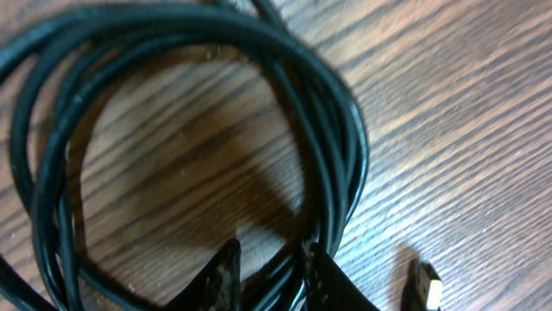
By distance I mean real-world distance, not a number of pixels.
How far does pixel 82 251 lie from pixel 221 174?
5.5 centimetres

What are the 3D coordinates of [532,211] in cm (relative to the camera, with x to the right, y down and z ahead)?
(10.5, 2.3, 11.4)

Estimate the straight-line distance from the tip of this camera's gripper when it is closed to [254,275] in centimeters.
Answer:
1.7

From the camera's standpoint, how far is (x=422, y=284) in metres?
0.107

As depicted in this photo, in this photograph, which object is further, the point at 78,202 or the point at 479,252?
the point at 479,252

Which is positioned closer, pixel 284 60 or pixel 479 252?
pixel 284 60

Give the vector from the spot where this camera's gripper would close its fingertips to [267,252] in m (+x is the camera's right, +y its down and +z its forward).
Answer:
(-0.002, 0.002, 0.009)

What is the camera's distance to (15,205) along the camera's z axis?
89 millimetres

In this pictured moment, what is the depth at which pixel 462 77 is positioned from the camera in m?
0.096

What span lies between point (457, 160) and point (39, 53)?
0.461ft

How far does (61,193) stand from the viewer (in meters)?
0.088

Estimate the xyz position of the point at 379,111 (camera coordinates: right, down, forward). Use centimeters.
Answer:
(3.5, -1.5, 9.5)

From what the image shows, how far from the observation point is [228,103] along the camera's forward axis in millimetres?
89

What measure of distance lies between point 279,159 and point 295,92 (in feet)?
0.075

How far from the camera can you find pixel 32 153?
8.6 cm

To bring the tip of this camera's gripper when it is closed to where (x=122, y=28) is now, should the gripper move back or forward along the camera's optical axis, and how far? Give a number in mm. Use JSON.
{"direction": "back", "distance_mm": 19}

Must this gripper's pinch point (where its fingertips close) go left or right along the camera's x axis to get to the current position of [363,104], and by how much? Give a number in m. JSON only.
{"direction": "right", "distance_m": 0.030}

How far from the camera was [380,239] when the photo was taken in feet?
0.356

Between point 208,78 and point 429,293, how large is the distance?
0.108 meters

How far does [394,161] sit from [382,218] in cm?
2.2

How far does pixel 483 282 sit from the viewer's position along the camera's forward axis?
0.120m

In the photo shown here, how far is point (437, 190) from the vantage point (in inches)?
4.17

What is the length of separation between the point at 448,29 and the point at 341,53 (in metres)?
0.037

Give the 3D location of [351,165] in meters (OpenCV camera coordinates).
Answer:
(0.025, 0.003, 0.095)
